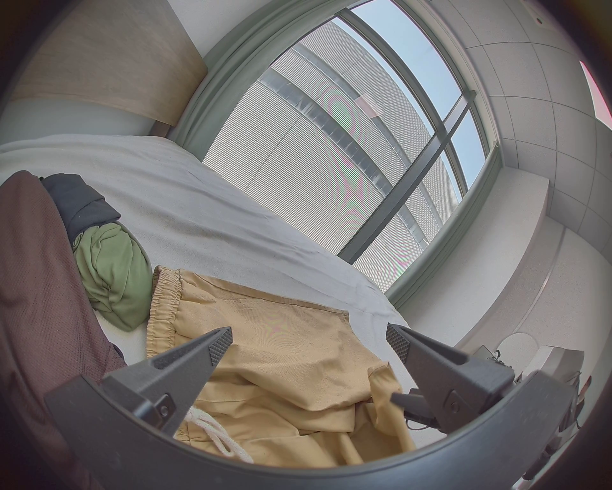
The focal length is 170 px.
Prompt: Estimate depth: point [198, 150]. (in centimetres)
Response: Around 78.7 cm

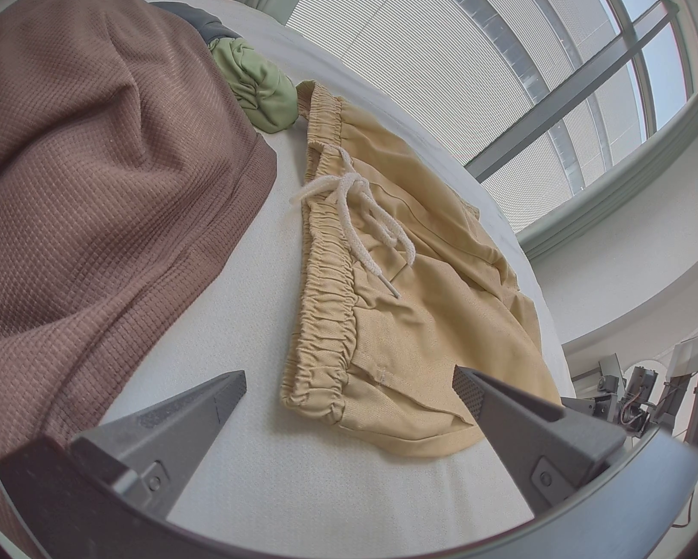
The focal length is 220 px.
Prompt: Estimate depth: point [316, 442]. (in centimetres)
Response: Around 9.4 cm

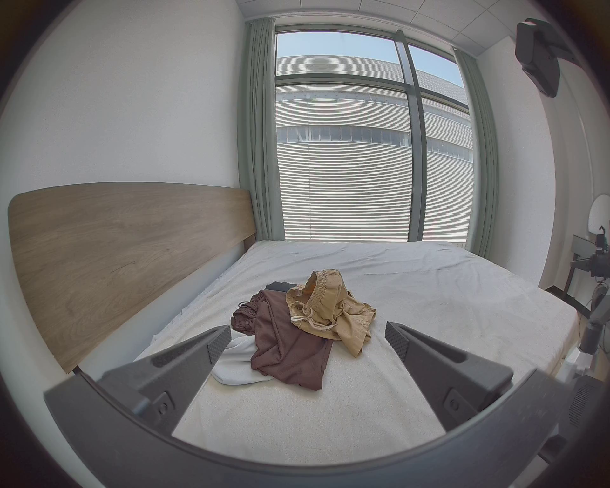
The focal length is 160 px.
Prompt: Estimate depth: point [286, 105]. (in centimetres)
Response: Around 132.4 cm

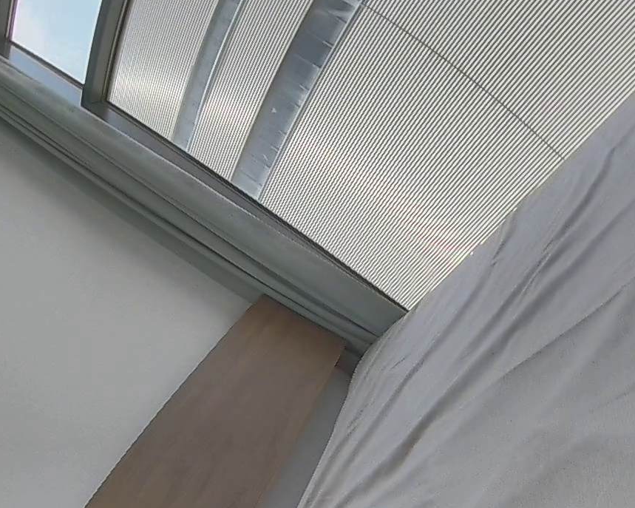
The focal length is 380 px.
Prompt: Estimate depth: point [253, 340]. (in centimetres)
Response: Around 135.6 cm

